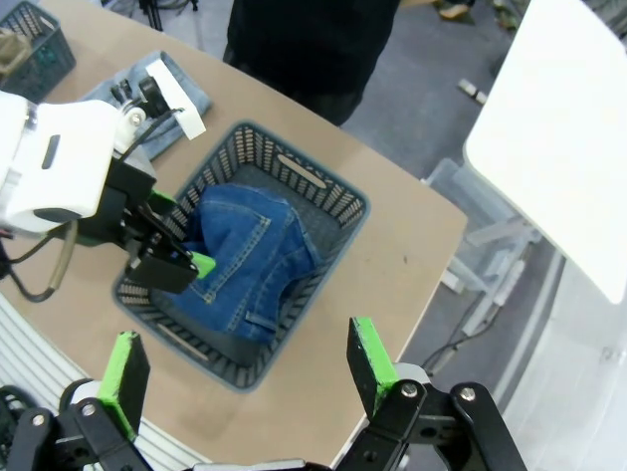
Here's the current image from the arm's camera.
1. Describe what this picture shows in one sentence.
A robot arm with a black and green gripper reaches into a grey plastic basket holding folded blue denim on a tan table, with another gripper's jaws in the foreground.
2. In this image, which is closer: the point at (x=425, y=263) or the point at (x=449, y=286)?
the point at (x=425, y=263)
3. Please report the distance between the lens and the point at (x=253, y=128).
about 0.482 meters
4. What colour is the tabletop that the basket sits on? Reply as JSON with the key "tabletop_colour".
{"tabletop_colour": "tan"}
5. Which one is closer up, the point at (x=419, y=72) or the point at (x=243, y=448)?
the point at (x=243, y=448)
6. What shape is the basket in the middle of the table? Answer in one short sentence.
The basket is rectangular with rounded corners.
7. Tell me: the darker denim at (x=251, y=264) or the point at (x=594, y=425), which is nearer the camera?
the darker denim at (x=251, y=264)
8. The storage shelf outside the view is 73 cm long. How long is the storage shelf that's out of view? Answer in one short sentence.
The storage shelf is 73 cm long.
